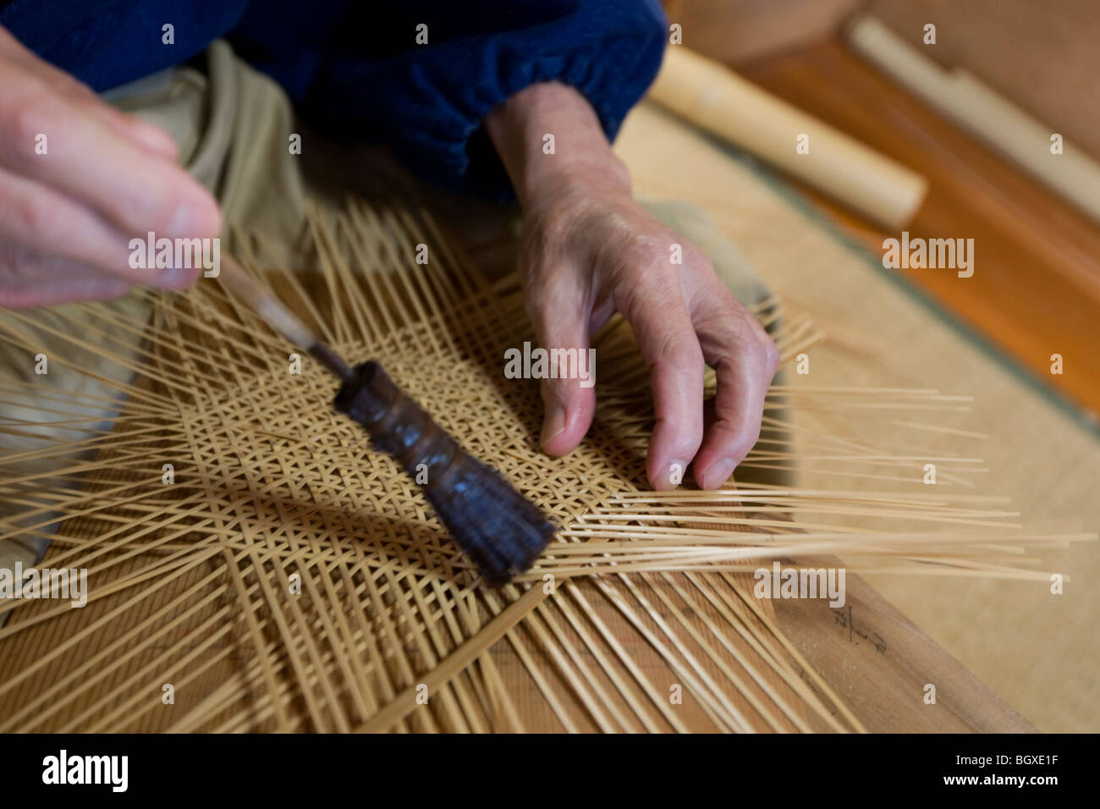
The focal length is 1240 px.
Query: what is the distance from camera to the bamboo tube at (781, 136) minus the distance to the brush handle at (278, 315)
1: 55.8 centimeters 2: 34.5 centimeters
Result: 1
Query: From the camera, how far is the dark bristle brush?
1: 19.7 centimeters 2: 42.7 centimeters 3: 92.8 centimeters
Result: 2
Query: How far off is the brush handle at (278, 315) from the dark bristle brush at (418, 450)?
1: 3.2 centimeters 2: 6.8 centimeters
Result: 2
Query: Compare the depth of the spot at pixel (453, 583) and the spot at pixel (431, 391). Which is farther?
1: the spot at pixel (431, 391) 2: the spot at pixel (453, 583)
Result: 1
